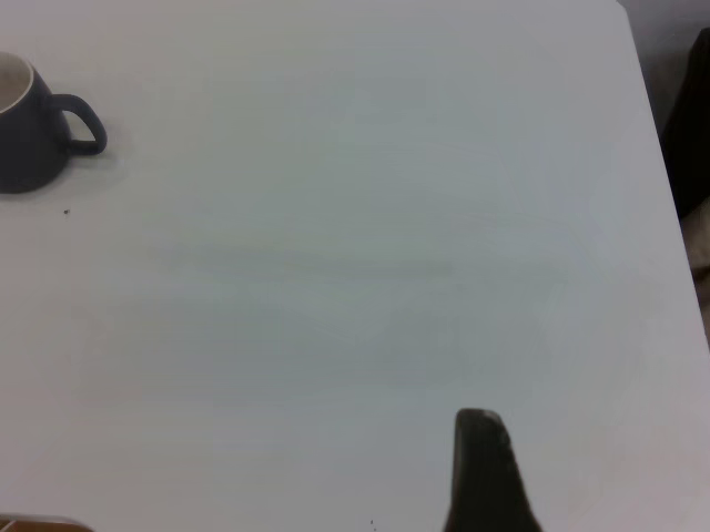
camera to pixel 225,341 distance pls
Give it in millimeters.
around 497 millimeters
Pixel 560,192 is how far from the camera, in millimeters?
around 567 millimeters
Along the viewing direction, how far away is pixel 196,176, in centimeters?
around 57.1 centimeters
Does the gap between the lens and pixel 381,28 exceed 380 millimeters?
yes
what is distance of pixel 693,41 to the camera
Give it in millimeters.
around 987 millimeters
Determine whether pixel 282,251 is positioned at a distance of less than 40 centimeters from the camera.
no
